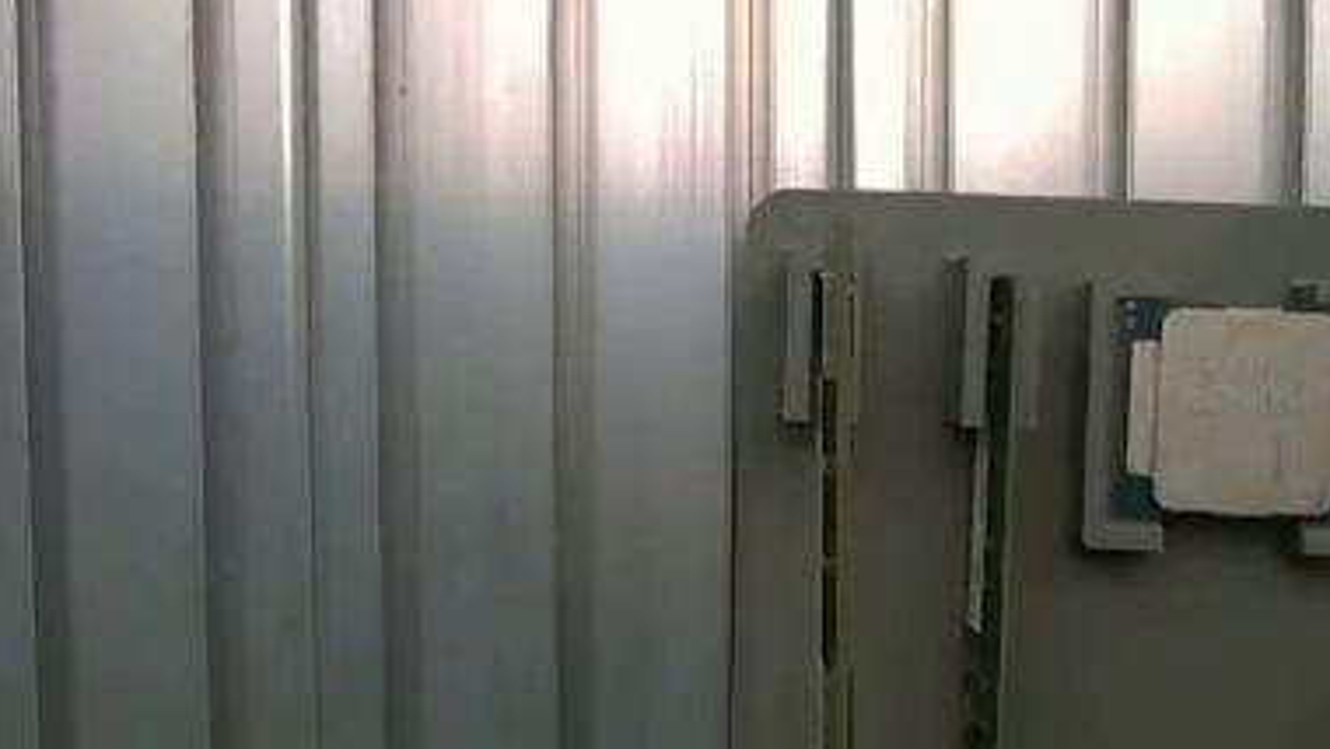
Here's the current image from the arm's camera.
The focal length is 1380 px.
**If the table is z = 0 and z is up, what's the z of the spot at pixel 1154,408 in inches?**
It's 0.8in up.

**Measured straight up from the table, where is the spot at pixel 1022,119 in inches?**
It's 0.0in up.

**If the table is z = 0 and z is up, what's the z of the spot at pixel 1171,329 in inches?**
Its height is 0.9in.

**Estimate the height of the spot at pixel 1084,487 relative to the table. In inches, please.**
Its height is 0.7in.

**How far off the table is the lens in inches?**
It's 12.1in up.

